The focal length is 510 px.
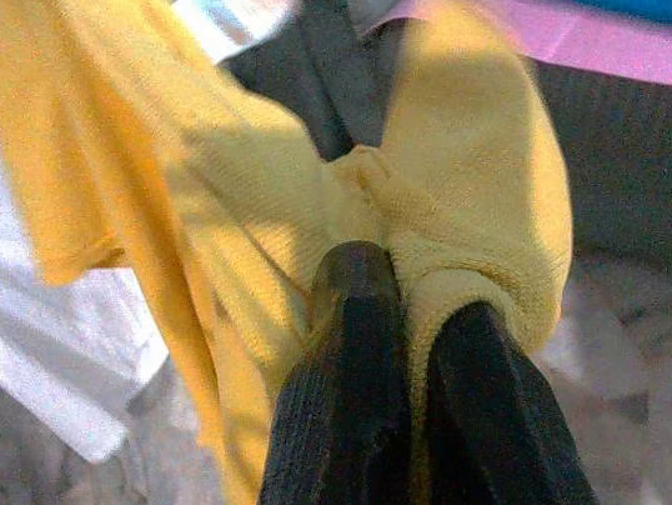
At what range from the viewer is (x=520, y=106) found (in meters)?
0.119

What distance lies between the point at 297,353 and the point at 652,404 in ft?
2.652

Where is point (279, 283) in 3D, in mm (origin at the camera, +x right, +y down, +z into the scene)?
(-11, 6, 102)

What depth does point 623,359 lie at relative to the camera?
769 millimetres

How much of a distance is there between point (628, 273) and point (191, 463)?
80.6 cm

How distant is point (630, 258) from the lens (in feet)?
2.804

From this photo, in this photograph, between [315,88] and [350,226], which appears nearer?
[350,226]

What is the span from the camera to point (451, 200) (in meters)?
0.105

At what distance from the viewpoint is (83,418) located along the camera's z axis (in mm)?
662

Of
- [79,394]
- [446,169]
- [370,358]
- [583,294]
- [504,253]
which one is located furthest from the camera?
[583,294]

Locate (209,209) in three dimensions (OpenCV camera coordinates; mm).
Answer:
(-27, -9, 108)

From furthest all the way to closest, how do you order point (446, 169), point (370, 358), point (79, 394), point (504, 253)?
point (79, 394) > point (446, 169) > point (504, 253) > point (370, 358)

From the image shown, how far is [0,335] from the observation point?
0.597m

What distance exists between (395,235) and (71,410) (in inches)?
26.60

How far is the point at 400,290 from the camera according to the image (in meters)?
0.083

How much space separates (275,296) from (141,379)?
82.0 centimetres

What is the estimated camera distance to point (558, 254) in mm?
98

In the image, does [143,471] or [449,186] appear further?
[143,471]

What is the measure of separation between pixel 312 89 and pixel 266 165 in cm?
94.1

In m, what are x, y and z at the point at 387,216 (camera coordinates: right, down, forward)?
(0.011, -0.008, 0.111)

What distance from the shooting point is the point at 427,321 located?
0.226 ft

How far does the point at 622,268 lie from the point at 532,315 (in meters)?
0.886
